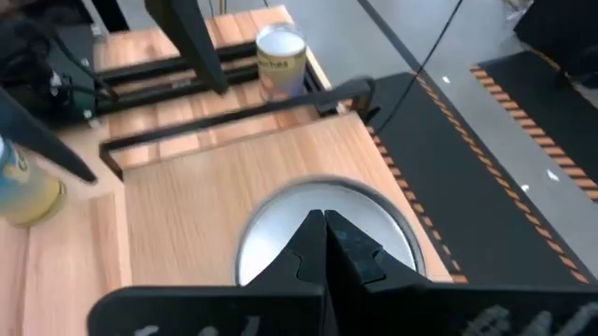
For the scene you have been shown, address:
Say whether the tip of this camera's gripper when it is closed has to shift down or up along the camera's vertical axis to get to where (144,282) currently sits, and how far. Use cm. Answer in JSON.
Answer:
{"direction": "down", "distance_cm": 5.2}

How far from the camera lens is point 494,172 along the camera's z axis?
4.686 feet

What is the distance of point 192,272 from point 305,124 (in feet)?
0.471

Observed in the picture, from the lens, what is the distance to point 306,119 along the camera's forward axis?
0.449m

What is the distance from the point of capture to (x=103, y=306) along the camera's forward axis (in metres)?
0.037

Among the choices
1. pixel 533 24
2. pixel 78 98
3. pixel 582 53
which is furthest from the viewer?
pixel 533 24

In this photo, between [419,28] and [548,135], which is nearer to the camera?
[548,135]

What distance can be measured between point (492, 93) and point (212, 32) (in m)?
1.709

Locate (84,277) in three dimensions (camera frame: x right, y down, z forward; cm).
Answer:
(-23.0, 11.6, 32.6)

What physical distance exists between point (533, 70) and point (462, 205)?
112.0cm

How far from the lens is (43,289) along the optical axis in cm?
31.7

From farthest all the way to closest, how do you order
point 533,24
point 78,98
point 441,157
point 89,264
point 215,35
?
1. point 533,24
2. point 441,157
3. point 215,35
4. point 78,98
5. point 89,264

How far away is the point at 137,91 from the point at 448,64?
6.067 ft

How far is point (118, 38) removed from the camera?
51.9 cm

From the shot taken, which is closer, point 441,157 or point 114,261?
point 114,261

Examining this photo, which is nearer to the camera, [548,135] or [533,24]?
[548,135]

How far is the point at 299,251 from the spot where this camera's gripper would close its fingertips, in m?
0.036

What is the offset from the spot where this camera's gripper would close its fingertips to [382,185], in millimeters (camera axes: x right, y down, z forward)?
(54, -7, 123)

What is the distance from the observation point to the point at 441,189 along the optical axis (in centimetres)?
136.8

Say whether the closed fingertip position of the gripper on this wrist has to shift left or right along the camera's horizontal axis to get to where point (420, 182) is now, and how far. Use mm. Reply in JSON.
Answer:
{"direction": "right", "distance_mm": 549}

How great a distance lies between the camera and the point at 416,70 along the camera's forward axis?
69.78 inches

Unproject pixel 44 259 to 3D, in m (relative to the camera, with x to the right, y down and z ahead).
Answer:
(-0.279, 0.099, 0.333)

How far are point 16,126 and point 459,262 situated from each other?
1.375 metres

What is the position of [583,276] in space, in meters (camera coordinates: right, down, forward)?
(1.129, 0.420, 1.194)

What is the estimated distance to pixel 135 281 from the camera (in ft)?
0.623

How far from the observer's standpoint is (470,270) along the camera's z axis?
118.9 centimetres

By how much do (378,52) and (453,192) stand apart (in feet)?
3.167
